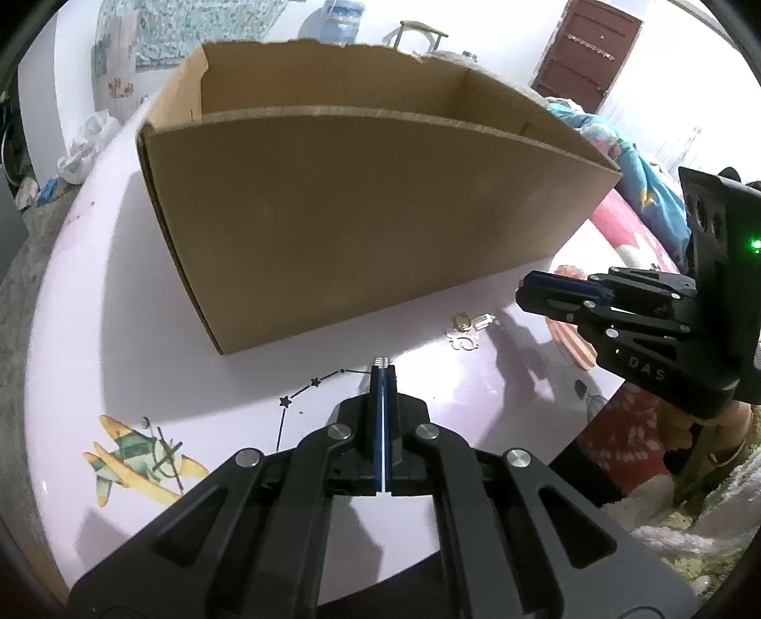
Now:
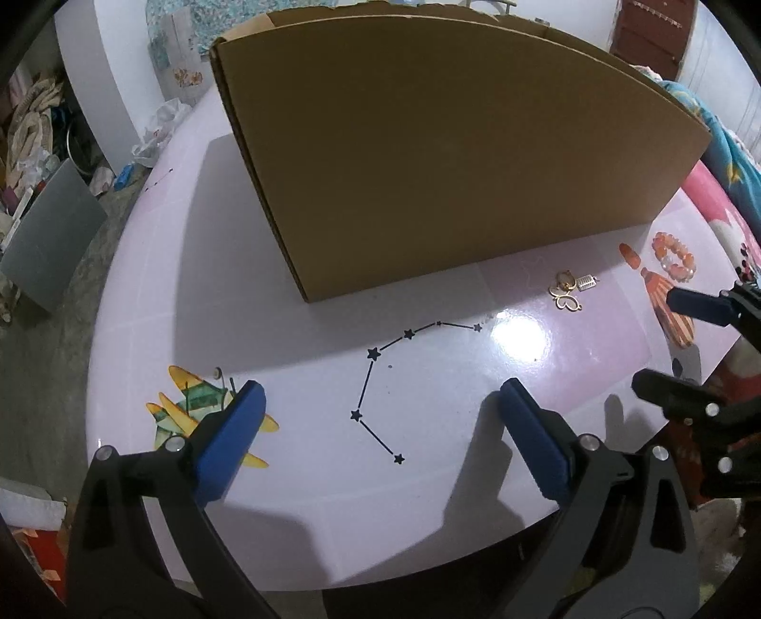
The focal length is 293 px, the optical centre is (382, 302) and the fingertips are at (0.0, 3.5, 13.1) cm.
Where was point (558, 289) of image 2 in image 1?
[454, 331]
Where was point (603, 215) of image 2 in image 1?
[504, 256]
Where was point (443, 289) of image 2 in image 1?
[346, 338]
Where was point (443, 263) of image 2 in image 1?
[345, 314]
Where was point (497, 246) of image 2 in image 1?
[396, 296]
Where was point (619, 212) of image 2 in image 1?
[520, 252]
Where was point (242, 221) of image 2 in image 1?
[159, 268]
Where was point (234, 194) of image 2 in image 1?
[153, 235]
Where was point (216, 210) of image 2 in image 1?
[134, 254]
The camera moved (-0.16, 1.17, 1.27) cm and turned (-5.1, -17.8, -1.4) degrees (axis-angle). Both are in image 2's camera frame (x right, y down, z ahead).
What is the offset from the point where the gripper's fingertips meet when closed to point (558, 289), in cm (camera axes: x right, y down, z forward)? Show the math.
In image 1: (454, 331)
Lens distortion: too large to triangulate
Estimated depth ≈ 14.0 cm
Right of the camera ≈ 9.6 cm
Down from the camera ≈ -0.7 cm
Offset = (right, down, depth) − fingertips = (9.6, -0.7, 14.0) − (0.0, 3.5, 13.1) = (9.6, -4.2, 0.9) cm
Between the fingers? no
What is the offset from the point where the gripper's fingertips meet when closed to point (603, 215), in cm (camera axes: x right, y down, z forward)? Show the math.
In image 1: (504, 256)
Lens distortion: too large to triangulate
Estimated depth ≈ 13.7 cm
Right of the camera ≈ 13.7 cm
Down from the camera ≈ -5.4 cm
Offset = (right, down, depth) − fingertips = (13.7, -5.4, 13.7) − (0.0, 3.5, 13.1) = (13.7, -8.9, 0.6) cm
Between the fingers? no
